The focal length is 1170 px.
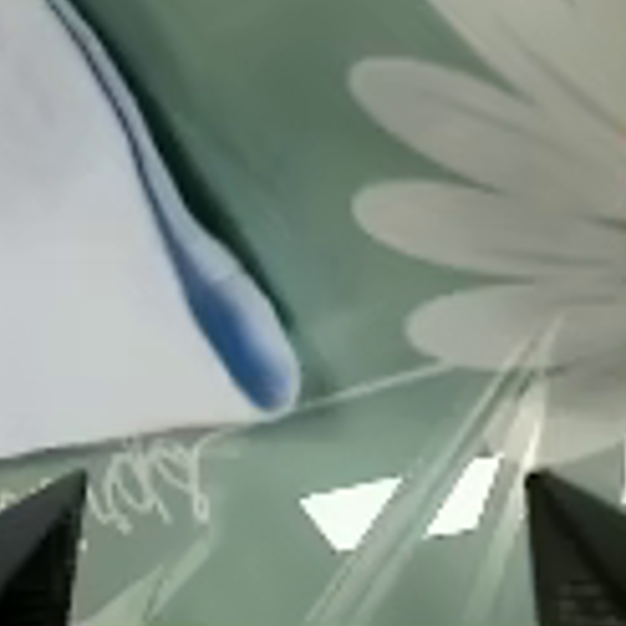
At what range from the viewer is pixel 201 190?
204 mm

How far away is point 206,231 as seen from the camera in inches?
8.18

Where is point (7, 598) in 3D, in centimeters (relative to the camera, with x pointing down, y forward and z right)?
(3.8, 15.5, -4.0)

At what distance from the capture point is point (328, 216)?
191 millimetres

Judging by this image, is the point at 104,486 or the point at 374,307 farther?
the point at 104,486

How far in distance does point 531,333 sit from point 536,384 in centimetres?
1.0

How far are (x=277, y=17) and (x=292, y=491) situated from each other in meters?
0.102

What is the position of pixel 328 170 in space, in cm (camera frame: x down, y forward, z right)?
(-2.3, 18.6, 0.2)

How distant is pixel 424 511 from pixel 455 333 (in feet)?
0.147

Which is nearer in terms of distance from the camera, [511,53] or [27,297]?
[511,53]

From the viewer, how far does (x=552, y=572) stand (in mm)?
184

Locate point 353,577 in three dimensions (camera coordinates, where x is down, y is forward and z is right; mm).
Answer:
(55, 242, 8)

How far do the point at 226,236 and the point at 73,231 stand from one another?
37 mm

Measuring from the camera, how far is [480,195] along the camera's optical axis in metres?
0.170

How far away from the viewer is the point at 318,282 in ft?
0.660

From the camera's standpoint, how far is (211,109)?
19.2 centimetres

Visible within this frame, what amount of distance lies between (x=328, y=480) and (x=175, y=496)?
0.150 ft

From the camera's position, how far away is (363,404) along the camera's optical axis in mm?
212

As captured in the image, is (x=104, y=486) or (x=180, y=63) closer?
(x=180, y=63)

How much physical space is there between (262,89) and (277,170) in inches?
0.57

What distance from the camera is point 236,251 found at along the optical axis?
208 mm
